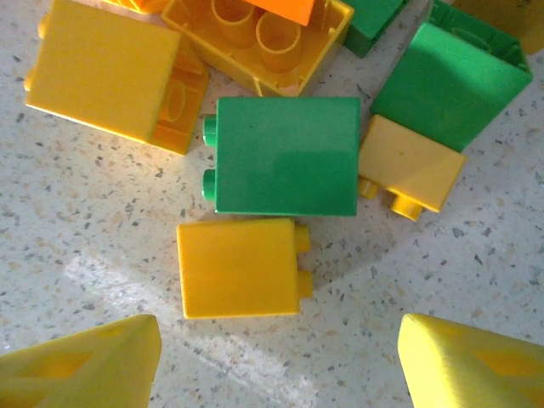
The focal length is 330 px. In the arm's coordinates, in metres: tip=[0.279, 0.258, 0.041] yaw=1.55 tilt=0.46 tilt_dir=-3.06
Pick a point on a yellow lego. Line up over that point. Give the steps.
Yellow lego: at (239, 271)
Where the gripper would land: (280, 315)
Error right in the picture: about -0.012 m
Error up in the picture: about 0.014 m
Picture right, in the arm's axes = (cos(yaw), sin(yaw)) = (cos(1.55), sin(1.55)) = (0.021, 1.000)
Picture up, in the arm's axes = (-sin(yaw), cos(yaw)) = (-1.000, 0.021)
Move = error right * picture right + error up * picture up = -0.012 * (0.021, 1.000) + 0.014 * (-1.000, 0.021) = (-0.014, -0.012) m
New position = tip + move = (0.279, 0.258) + (-0.014, -0.012) = (0.265, 0.246) m
Distance to move = sqrt((-0.014)^2 + (-0.012)^2) = 0.018 m
Lined up to begin with (within 0.02 m)? 0.018 < 0.02, so yes
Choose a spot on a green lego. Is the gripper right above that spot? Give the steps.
Green lego: at (287, 150)
Where the gripper would land: (280, 315)
Error right in the picture: about 0.004 m
Error up in the picture: about 0.049 m
Picture right, in the arm's axes = (cos(yaw), sin(yaw)) = (cos(1.55), sin(1.55)) = (0.021, 1.000)
Picture up, in the arm's axes = (-sin(yaw), cos(yaw)) = (-1.000, 0.021)
Move = error right * picture right + error up * picture up = 0.004 * (0.021, 1.000) + 0.049 * (-1.000, 0.021) = (-0.049, 0.005) m
New position = tip + move = (0.279, 0.258) + (-0.049, 0.005) = (0.230, 0.263) m
Distance to move = sqrt((-0.049)^2 + 0.005^2) = 0.049 m
Lined up (within 0.02 m)? 0.049 >= 0.02, so no
